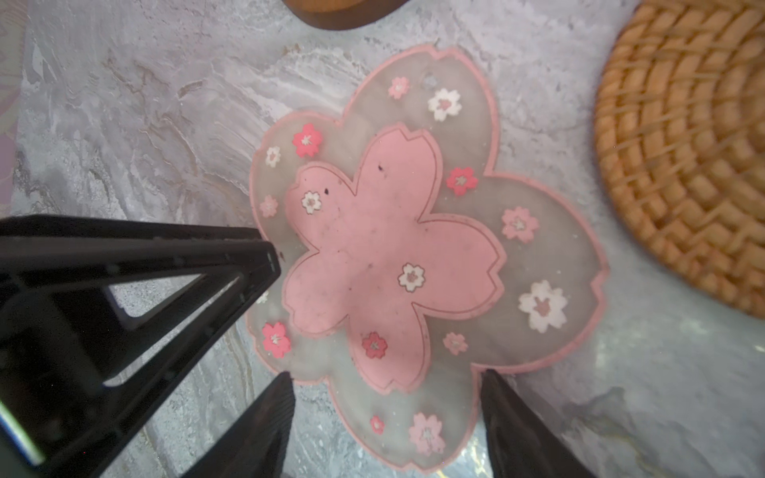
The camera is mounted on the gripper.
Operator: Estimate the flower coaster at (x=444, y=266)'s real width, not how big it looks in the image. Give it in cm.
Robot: My estimate is 14.2 cm.
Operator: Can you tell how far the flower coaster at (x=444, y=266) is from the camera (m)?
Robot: Roughly 0.103 m from the viewpoint.
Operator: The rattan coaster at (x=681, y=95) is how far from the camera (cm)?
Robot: I'd estimate 7.3 cm.
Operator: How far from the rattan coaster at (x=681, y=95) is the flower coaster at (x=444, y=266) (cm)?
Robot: Roughly 8.0 cm in a straight line.
